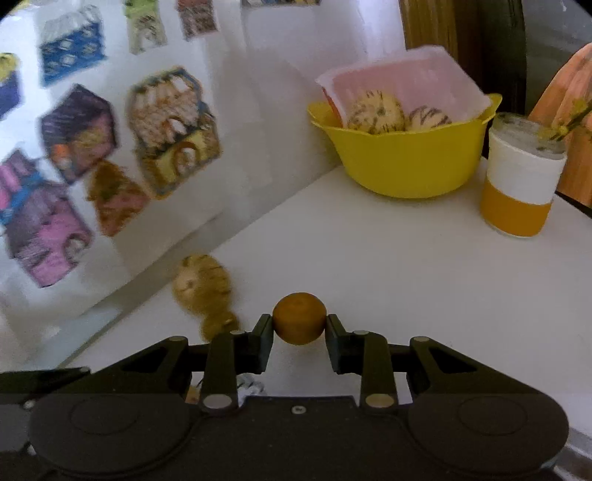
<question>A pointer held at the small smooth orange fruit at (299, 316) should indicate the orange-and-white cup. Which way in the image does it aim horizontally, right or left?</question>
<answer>right</answer>
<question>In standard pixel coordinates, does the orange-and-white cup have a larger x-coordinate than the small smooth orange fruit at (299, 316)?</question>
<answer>yes</answer>
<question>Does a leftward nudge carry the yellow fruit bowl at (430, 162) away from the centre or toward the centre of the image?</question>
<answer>toward the centre</answer>
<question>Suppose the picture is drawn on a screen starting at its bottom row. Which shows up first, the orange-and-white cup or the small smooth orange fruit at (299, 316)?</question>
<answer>the small smooth orange fruit</answer>
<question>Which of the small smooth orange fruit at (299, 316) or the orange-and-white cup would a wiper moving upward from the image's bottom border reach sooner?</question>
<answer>the small smooth orange fruit</answer>
